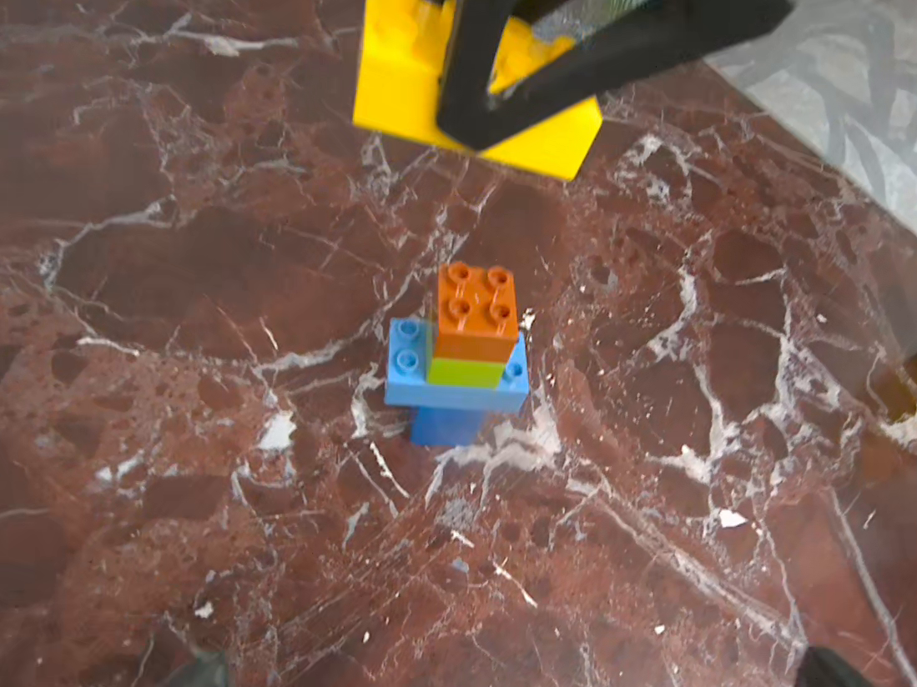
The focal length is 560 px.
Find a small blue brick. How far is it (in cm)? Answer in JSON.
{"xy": [445, 428], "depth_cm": 28.0}
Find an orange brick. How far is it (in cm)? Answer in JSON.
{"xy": [479, 327], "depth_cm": 22.1}
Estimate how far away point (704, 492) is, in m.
0.324
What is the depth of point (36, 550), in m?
0.224
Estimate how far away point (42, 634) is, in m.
0.211
